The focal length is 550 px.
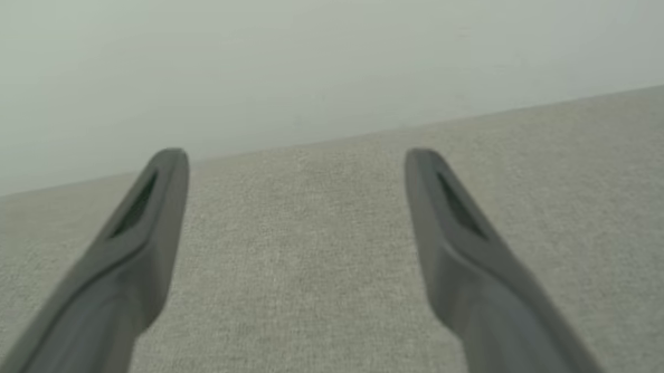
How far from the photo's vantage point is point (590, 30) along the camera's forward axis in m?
0.617

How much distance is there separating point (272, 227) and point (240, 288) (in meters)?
0.060

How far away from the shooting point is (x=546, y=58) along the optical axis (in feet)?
2.087

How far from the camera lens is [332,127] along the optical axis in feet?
2.269

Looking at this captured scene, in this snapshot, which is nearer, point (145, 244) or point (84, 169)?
point (145, 244)

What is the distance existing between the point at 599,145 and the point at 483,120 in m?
0.100

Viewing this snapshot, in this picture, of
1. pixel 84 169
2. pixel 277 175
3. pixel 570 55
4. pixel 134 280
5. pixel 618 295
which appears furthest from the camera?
pixel 84 169

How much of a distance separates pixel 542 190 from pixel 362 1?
13.35 inches

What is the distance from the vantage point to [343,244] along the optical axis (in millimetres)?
346

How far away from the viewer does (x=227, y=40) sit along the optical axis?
0.635 metres

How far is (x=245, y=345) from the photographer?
0.954ft

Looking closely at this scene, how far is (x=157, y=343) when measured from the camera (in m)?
0.301

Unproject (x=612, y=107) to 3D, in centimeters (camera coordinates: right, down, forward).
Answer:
(22.6, -6.5, 45.3)

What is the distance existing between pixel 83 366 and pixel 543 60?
655mm

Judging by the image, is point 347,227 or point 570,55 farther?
point 570,55

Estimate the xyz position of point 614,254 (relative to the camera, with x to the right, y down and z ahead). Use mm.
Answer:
(149, 35, 304)

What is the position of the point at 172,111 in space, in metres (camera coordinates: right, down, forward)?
(-0.208, -0.099, 0.688)

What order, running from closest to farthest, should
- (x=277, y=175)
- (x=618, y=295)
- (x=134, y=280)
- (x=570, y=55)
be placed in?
(x=134, y=280), (x=618, y=295), (x=277, y=175), (x=570, y=55)

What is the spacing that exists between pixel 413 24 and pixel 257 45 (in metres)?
0.184

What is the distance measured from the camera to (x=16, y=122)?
0.707 metres

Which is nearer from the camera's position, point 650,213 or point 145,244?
point 145,244

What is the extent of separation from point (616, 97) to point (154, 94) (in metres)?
0.512

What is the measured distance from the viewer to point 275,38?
632 mm
